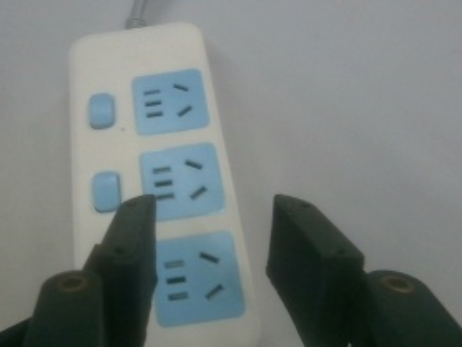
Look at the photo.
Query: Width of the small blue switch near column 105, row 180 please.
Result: Around 1.3 cm across.
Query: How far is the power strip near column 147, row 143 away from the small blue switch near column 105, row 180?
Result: Roughly 2.5 cm.
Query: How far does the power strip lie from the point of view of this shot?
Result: I'd say 16.6 cm.
